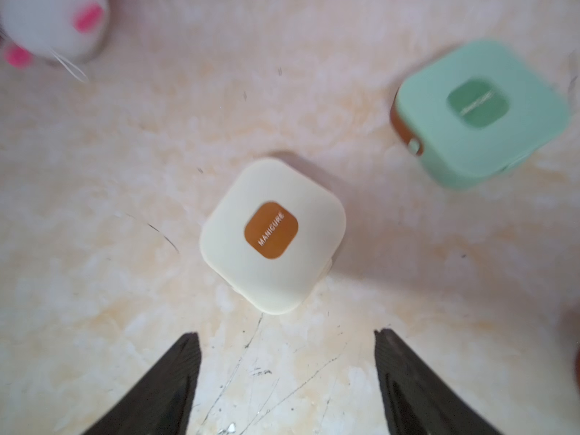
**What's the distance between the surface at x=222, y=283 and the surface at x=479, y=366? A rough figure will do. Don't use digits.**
Two hundred fifteen millimetres

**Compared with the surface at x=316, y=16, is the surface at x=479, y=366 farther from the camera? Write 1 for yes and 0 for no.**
0

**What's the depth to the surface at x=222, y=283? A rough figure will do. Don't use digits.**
Two hundred thirty millimetres

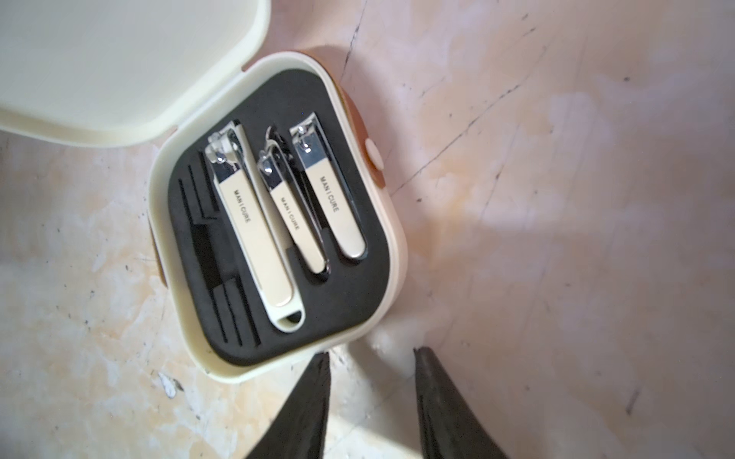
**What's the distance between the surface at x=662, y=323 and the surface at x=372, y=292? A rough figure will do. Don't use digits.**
Eighty-nine millimetres

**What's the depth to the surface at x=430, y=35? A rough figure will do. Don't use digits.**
One hundred two millimetres

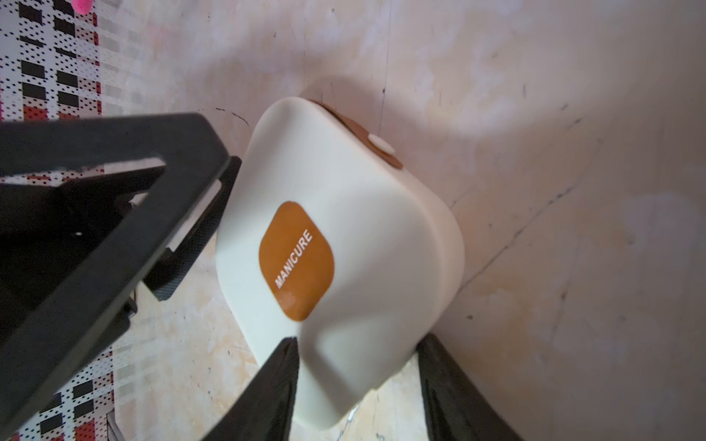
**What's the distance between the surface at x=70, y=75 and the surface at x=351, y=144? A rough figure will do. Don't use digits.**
Six hundred fourteen millimetres

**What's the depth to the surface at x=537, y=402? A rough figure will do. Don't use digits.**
Seventy-eight millimetres

